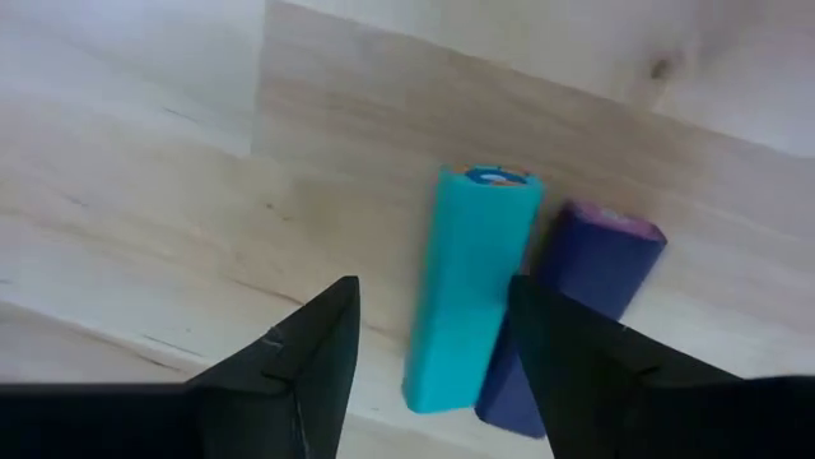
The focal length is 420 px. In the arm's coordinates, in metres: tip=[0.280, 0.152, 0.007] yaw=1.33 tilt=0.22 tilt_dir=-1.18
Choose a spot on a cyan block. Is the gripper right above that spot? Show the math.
Cyan block: pixel (465, 287)
Going straight down, the gripper lands at: (445, 293)
Error right in the picture ~ 0.005 m
Error up in the picture ~ 0.001 m
Picture right, in the arm's axes = (cos(yaw), sin(yaw)) = (cos(1.33), sin(1.33)) = (0.238, 0.971)
Picture up, in the arm's axes = (-sin(yaw), cos(yaw)) = (-0.971, 0.238)
Move = error right * picture right + error up * picture up = 0.005 * (0.238, 0.971) + 0.001 * (-0.971, 0.238) = (0.000, 0.005) m
Goal = tip + move = (0.280, 0.152) + (0.000, 0.005) = (0.280, 0.157) m
Length of the move = sqrt(0.000**2 + 0.005**2) = 0.005 m
Lined up (within 0.02 m)? 0.005 < 0.02, so yes
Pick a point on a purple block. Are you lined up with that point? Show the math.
Purple block: pixel (588, 276)
Going straight down, the gripper lands at: (445, 293)
Error right in the picture ~ 0.036 m
Error up in the picture ~ 0.006 m
Picture right, in the arm's axes = (cos(yaw), sin(yaw)) = (cos(1.33), sin(1.33)) = (0.238, 0.971)
Picture up, in the arm's axes = (-sin(yaw), cos(yaw)) = (-0.971, 0.238)
Move = error right * picture right + error up * picture up = 0.036 * (0.238, 0.971) + 0.006 * (-0.971, 0.238) = (0.003, 0.036) m
Goal = tip + move = (0.280, 0.152) + (0.003, 0.036) = (0.283, 0.188) m
Length of the move = sqrt(0.003**2 + 0.036**2) = 0.036 m
Lined up (within 0.02 m)? 0.036 >= 0.02, so no
